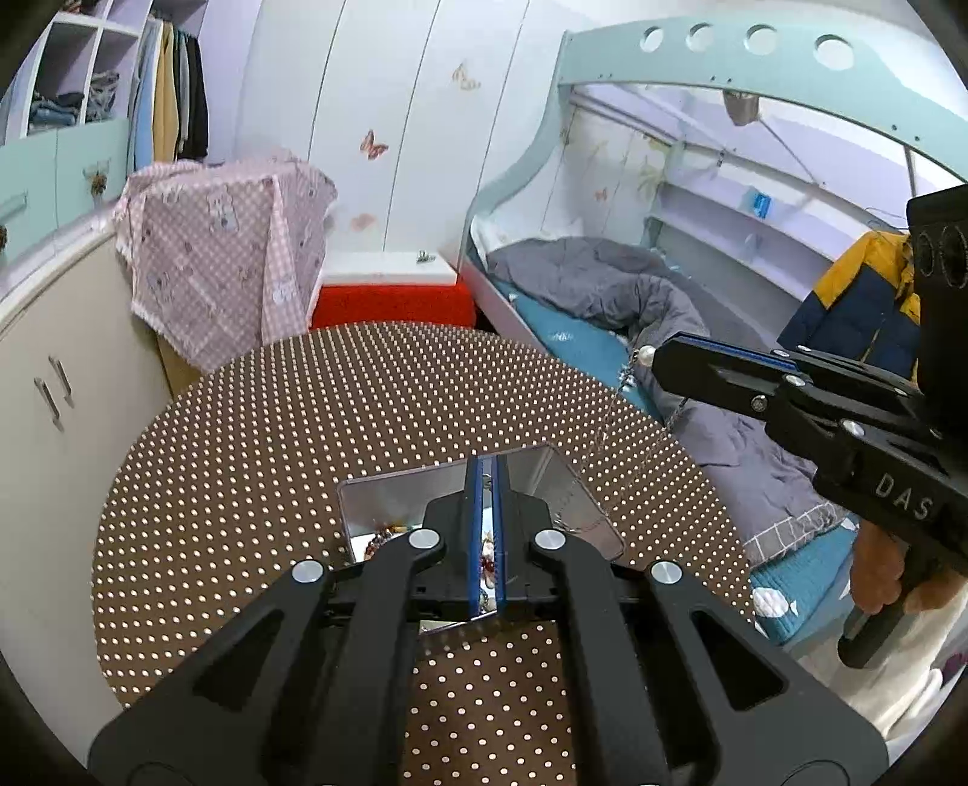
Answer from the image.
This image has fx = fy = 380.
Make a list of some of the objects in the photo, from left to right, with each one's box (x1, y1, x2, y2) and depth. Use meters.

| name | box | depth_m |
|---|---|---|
| pink checkered cloth | [113, 159, 338, 372] | 0.750 |
| gray blanket | [488, 238, 845, 567] | 0.576 |
| small blue box | [742, 188, 772, 219] | 1.295 |

